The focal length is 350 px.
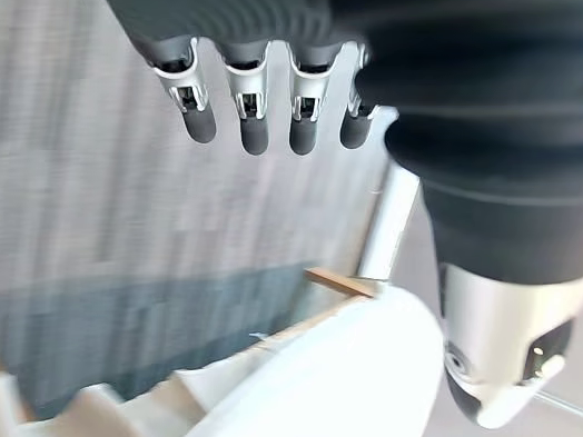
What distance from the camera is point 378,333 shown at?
93.8 centimetres

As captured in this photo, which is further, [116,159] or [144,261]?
[144,261]

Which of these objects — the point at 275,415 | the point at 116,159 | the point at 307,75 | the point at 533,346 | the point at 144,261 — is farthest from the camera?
the point at 144,261

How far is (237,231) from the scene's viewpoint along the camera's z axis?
0.944m

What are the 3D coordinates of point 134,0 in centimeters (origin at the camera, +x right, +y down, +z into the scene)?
(-3.3, -4.5, 7.5)

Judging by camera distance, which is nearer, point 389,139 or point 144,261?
point 389,139

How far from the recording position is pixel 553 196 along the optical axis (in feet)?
0.152

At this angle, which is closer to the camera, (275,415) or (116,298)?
(275,415)

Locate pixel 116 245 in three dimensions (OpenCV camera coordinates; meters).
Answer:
(-0.347, 0.054, 0.704)

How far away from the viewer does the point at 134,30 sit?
8.7 centimetres

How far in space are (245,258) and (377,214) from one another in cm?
79.1

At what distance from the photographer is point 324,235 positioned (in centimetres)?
129.3

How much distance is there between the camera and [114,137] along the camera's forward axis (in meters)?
0.630

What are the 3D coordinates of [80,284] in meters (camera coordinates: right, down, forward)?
(-0.402, 0.126, 0.679)

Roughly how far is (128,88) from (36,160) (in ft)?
0.616

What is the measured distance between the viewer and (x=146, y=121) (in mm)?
661

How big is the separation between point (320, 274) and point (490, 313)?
1.323 meters

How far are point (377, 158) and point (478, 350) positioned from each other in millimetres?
1385

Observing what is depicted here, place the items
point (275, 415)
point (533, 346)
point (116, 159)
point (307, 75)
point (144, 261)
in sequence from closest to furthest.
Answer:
1. point (533, 346)
2. point (307, 75)
3. point (275, 415)
4. point (116, 159)
5. point (144, 261)

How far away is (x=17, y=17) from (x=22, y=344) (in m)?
0.534

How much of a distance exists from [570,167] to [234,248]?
940 millimetres

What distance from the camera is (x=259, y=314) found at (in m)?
1.168

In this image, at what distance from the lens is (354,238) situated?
1.491 meters
